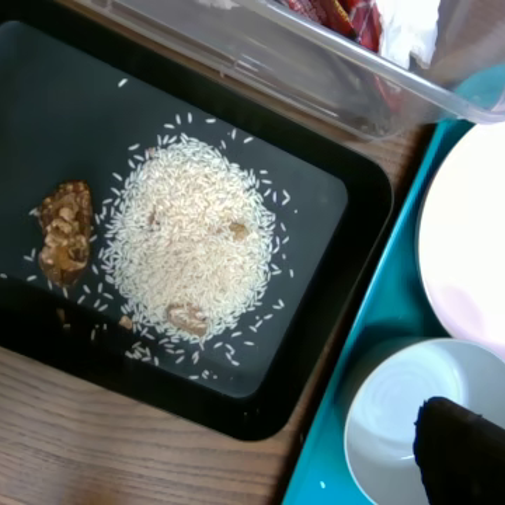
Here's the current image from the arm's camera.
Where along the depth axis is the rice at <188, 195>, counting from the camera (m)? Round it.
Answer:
about 0.29 metres
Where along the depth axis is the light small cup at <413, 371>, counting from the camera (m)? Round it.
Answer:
about 0.32 metres
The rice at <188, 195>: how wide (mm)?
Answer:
about 109 millimetres
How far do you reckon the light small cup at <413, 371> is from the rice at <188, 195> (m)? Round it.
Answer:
about 0.20 metres
